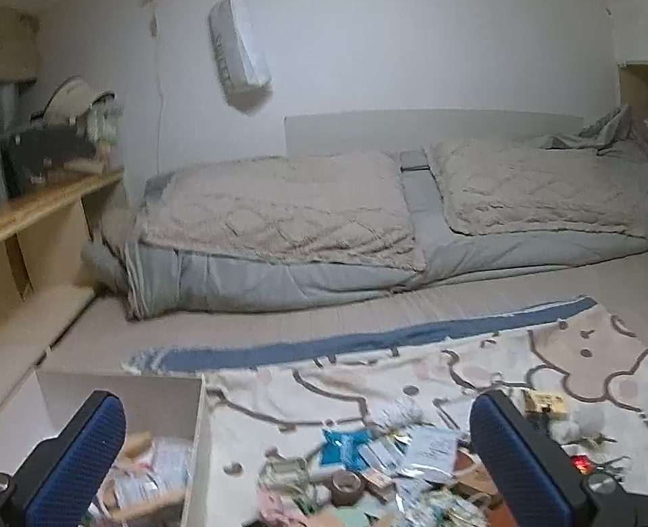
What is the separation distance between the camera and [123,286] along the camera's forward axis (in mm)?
976

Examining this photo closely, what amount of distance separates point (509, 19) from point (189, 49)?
1.12 metres

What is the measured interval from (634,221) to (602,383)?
0.74m

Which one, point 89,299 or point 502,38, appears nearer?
point 89,299

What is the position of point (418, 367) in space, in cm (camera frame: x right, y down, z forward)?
(15.6, 16.8, 65.6)

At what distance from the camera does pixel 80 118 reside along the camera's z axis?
3.254 feet

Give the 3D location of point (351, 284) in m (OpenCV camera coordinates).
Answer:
(0.064, 0.050, 0.973)

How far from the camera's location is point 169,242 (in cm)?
91.9

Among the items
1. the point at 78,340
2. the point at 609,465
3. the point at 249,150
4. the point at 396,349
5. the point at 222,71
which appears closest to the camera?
the point at 609,465

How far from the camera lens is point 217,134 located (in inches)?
50.02

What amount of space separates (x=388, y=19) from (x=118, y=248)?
1083mm

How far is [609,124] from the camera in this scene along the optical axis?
1269 millimetres

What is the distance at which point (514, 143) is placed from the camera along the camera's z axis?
126.4cm

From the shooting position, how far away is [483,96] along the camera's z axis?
4.294 feet

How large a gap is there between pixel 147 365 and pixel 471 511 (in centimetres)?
60.0

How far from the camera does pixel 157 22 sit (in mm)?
1110

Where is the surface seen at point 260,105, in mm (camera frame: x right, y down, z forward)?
(-198, -505, 1254)

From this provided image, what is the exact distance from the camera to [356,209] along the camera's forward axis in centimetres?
104.9

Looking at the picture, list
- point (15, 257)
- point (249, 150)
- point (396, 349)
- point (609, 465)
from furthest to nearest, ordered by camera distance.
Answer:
point (249, 150), point (15, 257), point (396, 349), point (609, 465)

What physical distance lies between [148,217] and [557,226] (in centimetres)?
108.3

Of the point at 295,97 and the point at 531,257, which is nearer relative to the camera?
the point at 531,257

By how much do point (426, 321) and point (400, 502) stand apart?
48.4 cm

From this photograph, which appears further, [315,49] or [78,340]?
[315,49]
